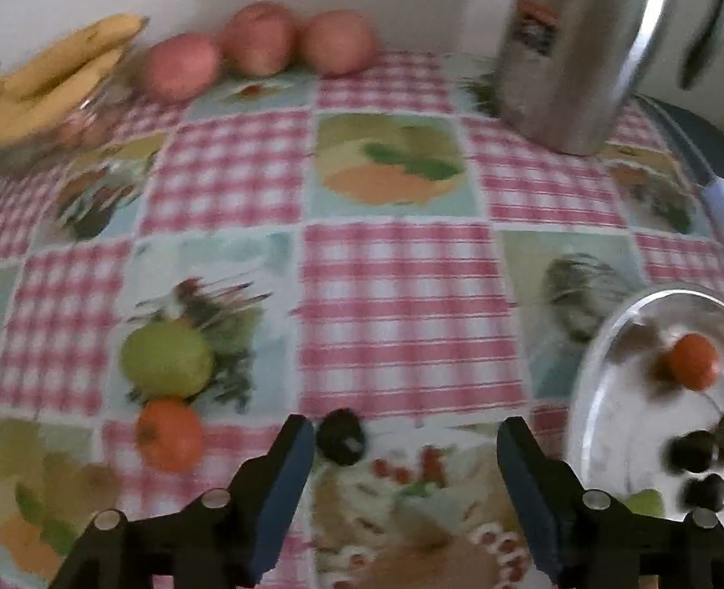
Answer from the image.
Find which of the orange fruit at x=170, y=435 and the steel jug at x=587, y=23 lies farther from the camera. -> the steel jug
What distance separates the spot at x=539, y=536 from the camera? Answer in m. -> ~0.069 metres
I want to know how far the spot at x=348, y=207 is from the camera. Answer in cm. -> ~25.4 centimetres
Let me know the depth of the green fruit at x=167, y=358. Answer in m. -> ~0.173 metres
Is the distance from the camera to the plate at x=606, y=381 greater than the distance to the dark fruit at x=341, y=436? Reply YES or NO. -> YES
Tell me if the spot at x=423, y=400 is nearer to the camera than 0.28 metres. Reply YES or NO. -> YES
